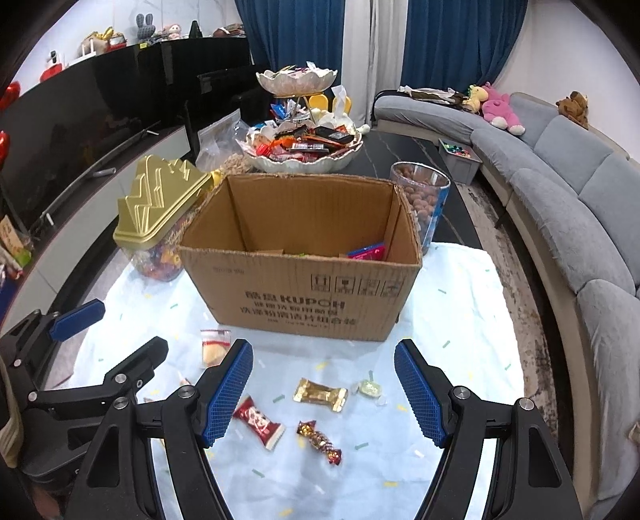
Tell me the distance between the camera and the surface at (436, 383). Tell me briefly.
Roughly 8.2 cm.
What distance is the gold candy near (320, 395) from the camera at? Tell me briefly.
About 26.1 cm from the camera.
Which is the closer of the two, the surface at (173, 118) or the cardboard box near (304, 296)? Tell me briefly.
The cardboard box near (304, 296).
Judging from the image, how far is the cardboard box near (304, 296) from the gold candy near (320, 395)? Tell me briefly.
approx 12.0 cm
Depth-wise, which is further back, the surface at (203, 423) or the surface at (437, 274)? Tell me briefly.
Farther: the surface at (437, 274)
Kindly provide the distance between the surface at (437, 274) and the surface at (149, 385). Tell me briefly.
About 47.7 cm apart.
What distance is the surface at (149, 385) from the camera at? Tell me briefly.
Estimated at 25.4 cm.
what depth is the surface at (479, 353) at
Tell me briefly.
Estimated at 29.2 cm.
